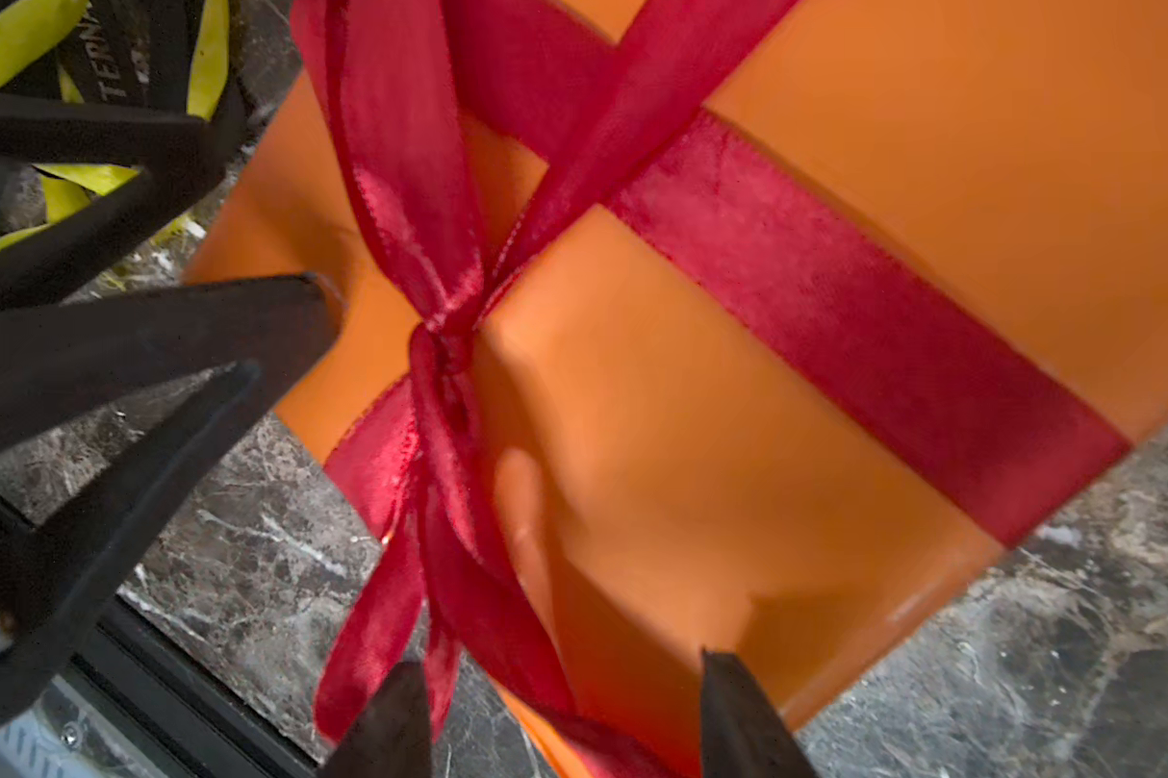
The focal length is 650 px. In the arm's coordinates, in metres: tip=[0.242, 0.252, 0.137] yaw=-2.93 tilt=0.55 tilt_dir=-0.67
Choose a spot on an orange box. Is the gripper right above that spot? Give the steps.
Orange box: pixel (1128, 81)
Going straight down, the gripper lands at: (595, 644)
Gap right in the image ≈ 0.068 m
Gap up in the image ≈ 0.079 m
Image right, in the arm's axes = (cos(yaw), sin(yaw)) = (cos(-2.93), sin(-2.93)) = (-0.978, -0.210)
Image up, in the arm's axes = (-sin(yaw), cos(yaw)) = (0.210, -0.978)
Move = gap right · image right + gap up · image up = 0.068 · (-0.978, -0.210) + 0.079 · (0.210, -0.978) = (-0.050, -0.092) m
Goal = tip + move = (0.242, 0.252) + (-0.050, -0.092) = (0.192, 0.160) m
Length of the move = √((-0.050)² + (-0.092)²) = 0.105 m
Lined up (within 0.02 m)? 0.105 ≥ 0.02, so no
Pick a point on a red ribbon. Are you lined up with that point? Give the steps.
Red ribbon: pixel (409, 5)
Going straight down, the gripper lands at: (595, 644)
Gap right in the image ≈ -0.029 m
Gap up in the image ≈ 0.097 m
Image right, in the arm's axes = (cos(yaw), sin(yaw)) = (cos(-2.93), sin(-2.93)) = (-0.978, -0.210)
Image up, in the arm's axes = (-sin(yaw), cos(yaw)) = (0.210, -0.978)
Move = gap right · image right + gap up · image up = -0.029 · (-0.978, -0.210) + 0.097 · (0.210, -0.978) = (0.049, -0.089) m
Goal = tip + move = (0.242, 0.252) + (0.049, -0.089) = (0.291, 0.163) m
Length of the move = √(0.049² + (-0.089)²) = 0.102 m
Lined up (within 0.02 m)? 0.102 ≥ 0.02, so no
